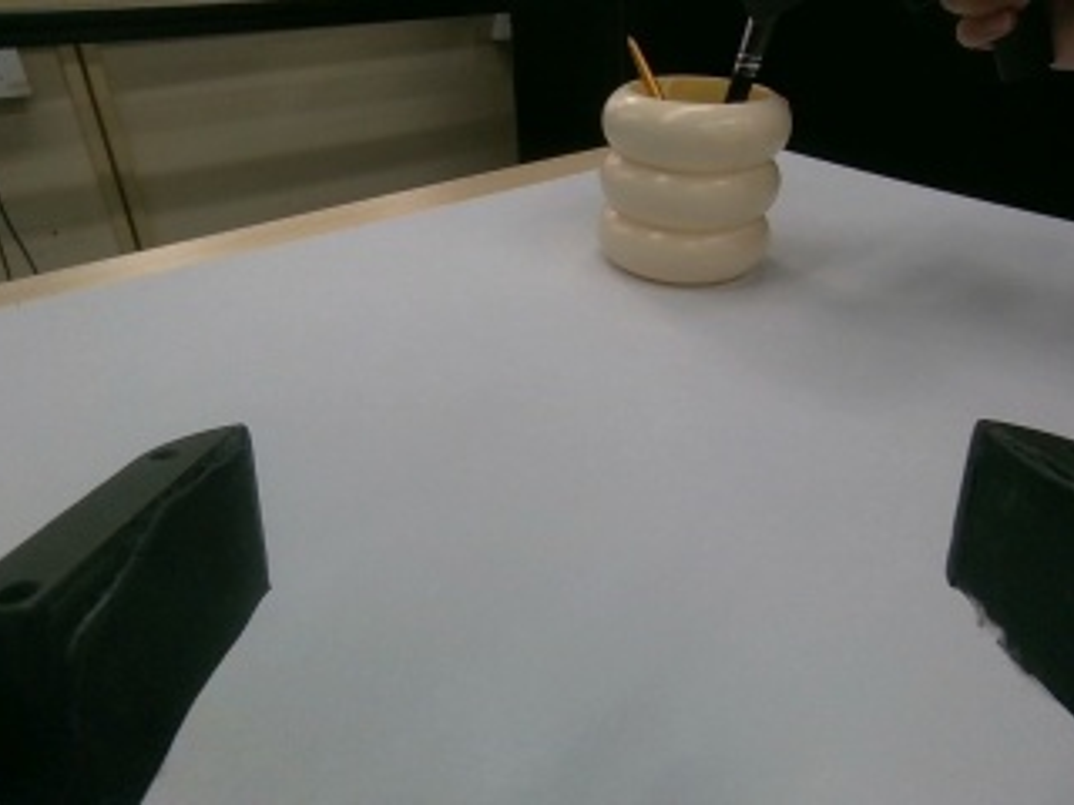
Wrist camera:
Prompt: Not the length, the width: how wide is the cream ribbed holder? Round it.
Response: About 0.10 m across.

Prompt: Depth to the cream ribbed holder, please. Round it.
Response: Roughly 0.38 m.

